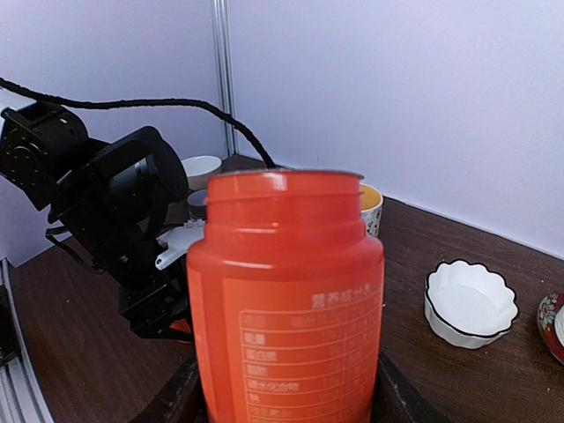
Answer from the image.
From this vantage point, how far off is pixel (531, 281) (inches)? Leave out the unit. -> 15.0
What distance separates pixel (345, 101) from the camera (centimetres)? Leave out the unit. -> 63.8
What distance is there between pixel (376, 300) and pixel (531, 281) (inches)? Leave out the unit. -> 20.3
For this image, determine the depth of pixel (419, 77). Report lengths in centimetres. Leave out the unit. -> 51.0
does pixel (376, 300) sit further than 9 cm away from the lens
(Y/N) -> N.
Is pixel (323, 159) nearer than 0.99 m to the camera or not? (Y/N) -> Y.
